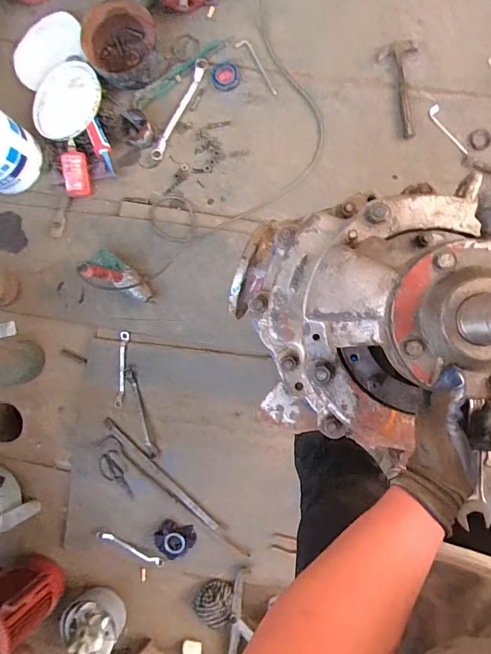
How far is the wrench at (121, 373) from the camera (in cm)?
137.9
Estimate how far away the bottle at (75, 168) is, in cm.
140.0
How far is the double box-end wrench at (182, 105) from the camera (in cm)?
141.8
